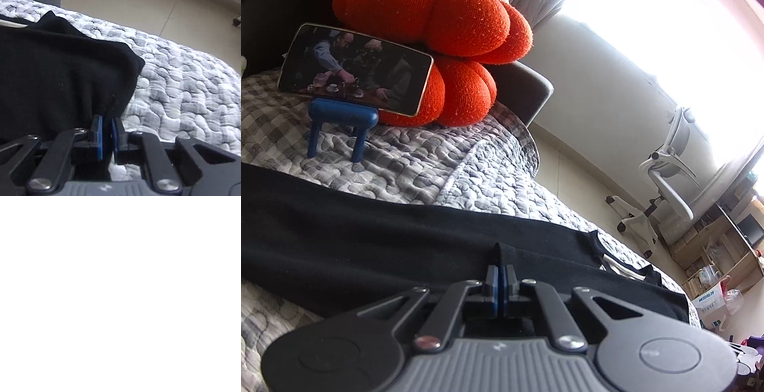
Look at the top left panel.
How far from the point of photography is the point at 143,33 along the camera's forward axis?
1.041 feet

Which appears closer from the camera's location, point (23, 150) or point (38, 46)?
point (23, 150)

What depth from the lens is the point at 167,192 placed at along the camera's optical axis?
0.196 feet

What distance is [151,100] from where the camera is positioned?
212 millimetres

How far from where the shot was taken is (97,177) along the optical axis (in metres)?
0.13

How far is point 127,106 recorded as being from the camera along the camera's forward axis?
20.1cm

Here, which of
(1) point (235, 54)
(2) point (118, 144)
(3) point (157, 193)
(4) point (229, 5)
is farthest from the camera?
(4) point (229, 5)

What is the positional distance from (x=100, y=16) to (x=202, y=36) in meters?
0.63

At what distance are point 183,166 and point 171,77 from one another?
0.17 m

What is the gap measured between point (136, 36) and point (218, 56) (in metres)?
0.98

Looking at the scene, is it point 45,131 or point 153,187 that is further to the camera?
point 45,131

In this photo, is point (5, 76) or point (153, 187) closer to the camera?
point (153, 187)

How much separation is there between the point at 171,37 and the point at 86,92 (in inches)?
42.10

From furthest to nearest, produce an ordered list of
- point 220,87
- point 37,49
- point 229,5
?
point 229,5
point 220,87
point 37,49

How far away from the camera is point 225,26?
4.695 ft

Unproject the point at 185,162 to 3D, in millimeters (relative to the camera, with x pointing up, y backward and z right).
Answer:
(-25, -79, 25)

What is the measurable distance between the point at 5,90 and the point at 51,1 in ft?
2.06

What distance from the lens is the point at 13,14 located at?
0.28 metres

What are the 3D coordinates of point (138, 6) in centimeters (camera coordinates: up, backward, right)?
(60.2, -135.2, 12.4)

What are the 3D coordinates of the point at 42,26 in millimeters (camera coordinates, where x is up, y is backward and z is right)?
(84, -235, -92)

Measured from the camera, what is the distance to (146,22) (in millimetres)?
1228

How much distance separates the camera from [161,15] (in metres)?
1.33

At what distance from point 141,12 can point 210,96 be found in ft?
3.96
